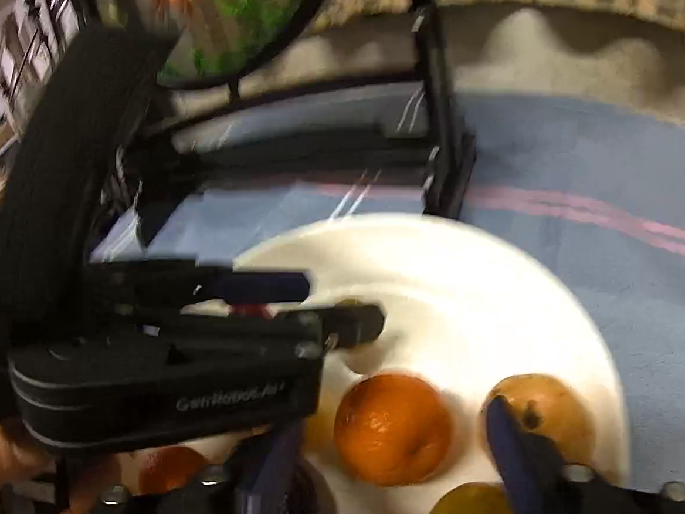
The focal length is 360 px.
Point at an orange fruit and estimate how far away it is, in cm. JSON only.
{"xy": [393, 430], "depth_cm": 12.0}
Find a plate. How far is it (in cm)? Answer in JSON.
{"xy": [474, 311], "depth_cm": 17.7}
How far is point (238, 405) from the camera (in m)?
0.082
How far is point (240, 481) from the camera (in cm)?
7.4
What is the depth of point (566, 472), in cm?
7.6
